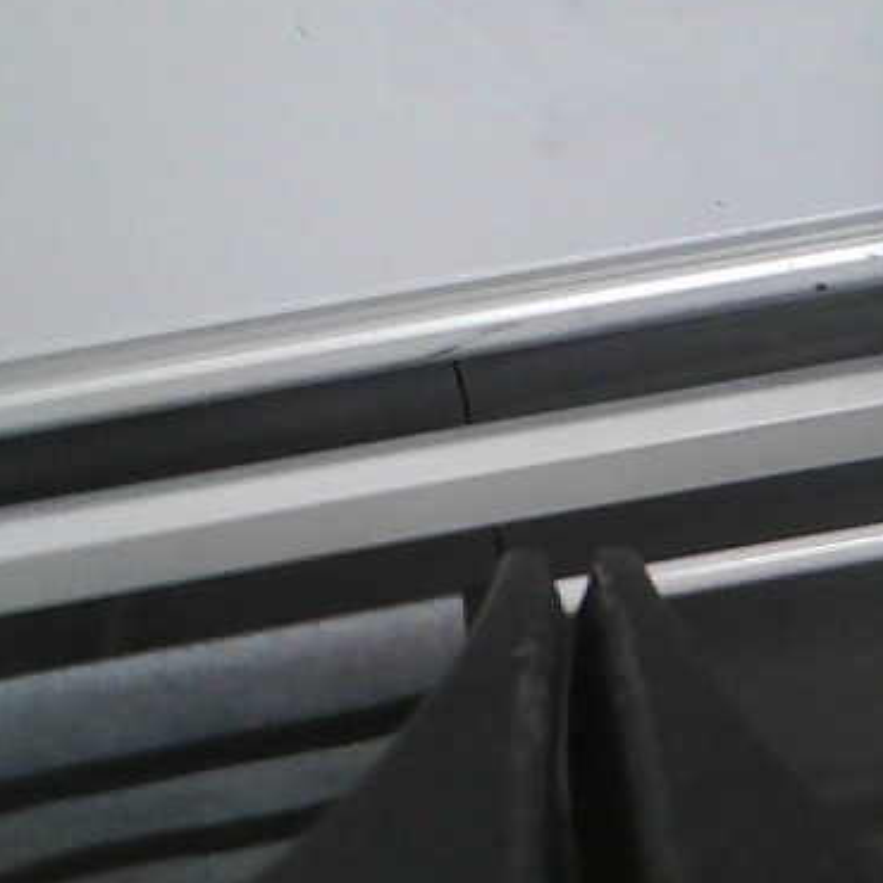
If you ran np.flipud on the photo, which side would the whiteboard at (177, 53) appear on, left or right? Left.
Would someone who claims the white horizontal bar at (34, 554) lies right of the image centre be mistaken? Yes.
